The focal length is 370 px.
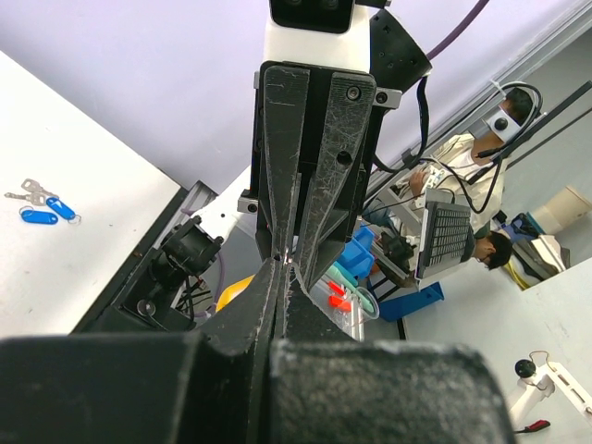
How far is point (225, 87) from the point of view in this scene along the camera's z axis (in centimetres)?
74.4

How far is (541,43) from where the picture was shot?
0.607 meters

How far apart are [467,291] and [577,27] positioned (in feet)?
7.328

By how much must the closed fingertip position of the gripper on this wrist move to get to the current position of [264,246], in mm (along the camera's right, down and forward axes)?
(-12, -6, 58)

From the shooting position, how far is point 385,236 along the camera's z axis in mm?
1530

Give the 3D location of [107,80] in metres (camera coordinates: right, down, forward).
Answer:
(-0.395, -0.308, 0.763)

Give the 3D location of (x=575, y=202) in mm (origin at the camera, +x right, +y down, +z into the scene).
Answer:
(1924, -164, 2453)

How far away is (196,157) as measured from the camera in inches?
33.09

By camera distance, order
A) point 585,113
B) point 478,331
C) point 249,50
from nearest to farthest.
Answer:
point 249,50 → point 478,331 → point 585,113

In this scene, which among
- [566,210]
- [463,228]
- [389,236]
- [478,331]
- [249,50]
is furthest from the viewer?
[566,210]

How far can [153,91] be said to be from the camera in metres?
0.765

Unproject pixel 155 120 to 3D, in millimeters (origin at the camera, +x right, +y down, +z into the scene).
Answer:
(-306, -233, 801)

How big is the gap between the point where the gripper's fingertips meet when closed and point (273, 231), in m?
0.028

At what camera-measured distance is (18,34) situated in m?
0.732

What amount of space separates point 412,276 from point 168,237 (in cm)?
122.8

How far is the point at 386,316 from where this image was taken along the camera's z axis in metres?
2.702

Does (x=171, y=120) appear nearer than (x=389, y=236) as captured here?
Yes

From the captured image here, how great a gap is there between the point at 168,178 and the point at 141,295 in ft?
1.047

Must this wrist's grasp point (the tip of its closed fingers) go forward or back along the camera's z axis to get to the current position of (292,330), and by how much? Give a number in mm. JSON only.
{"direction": "back", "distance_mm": 71}

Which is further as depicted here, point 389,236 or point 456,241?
point 389,236

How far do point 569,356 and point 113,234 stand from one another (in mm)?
2196

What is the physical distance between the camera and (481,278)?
2.520 meters

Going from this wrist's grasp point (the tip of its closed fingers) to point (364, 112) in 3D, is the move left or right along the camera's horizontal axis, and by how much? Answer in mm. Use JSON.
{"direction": "right", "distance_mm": 40}

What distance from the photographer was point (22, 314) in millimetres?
459

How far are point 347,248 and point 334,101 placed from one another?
3.178 feet

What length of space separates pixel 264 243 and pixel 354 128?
81 mm

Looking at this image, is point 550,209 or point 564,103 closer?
point 564,103
